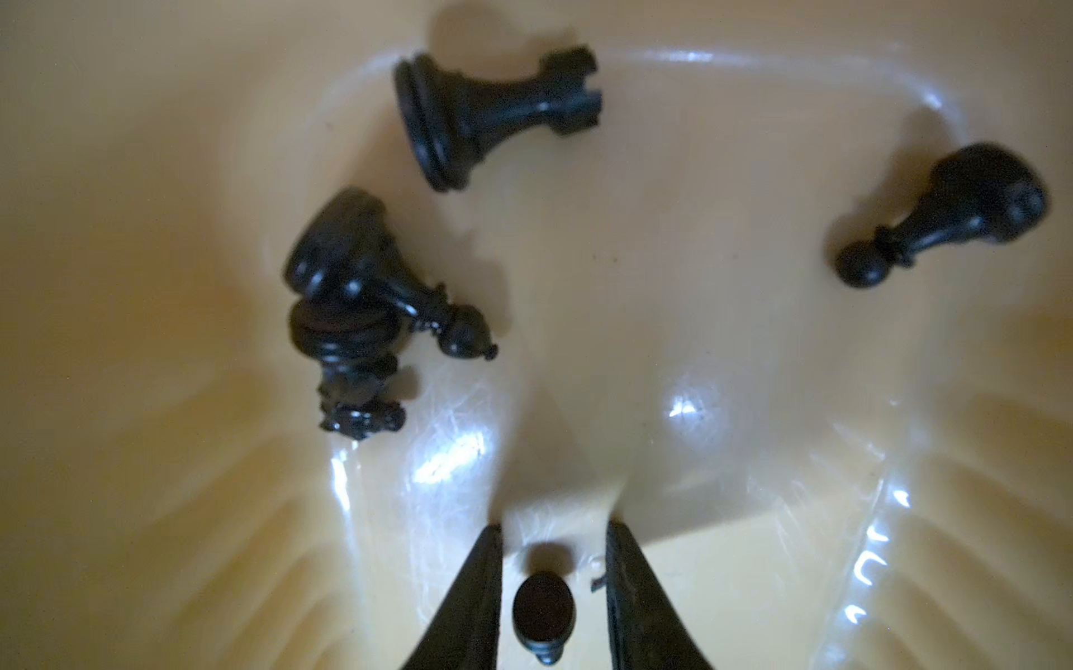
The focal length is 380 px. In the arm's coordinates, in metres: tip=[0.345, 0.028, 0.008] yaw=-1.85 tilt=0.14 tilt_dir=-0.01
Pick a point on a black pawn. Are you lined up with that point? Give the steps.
Black pawn: pixel (545, 612)
Where the gripper would land: (548, 537)
Error right in the picture ≈ 0.000 m
Error up in the picture ≈ -0.011 m
Picture right, in the arm's axes = (cos(yaw), sin(yaw)) = (cos(-1.85), sin(-1.85)) = (-0.276, -0.961)
Picture up, in the arm's axes = (-sin(yaw), cos(yaw)) = (0.961, -0.276)
Move = error right × picture right + error up × picture up = 0.000 × (-0.276, -0.961) + (-0.011) × (0.961, -0.276) = (-0.011, 0.003) m
Goal = tip + move = (0.345, 0.028) + (-0.011, 0.003) = (0.334, 0.031) m
Length of the move = √((-0.011)² + 0.003²) = 0.011 m
Lined up (within 0.02 m)? 0.011 < 0.02, so yes
